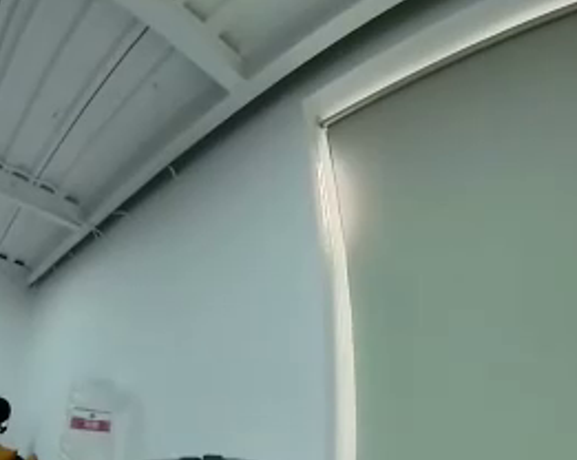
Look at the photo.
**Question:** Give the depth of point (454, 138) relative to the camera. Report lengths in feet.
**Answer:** 4.2

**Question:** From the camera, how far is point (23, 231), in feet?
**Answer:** 9.2

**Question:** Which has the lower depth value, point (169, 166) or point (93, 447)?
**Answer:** point (93, 447)

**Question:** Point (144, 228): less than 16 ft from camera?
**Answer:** Yes

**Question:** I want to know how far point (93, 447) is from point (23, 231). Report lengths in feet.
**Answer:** 8.9

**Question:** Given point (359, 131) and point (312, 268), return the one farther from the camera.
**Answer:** point (359, 131)

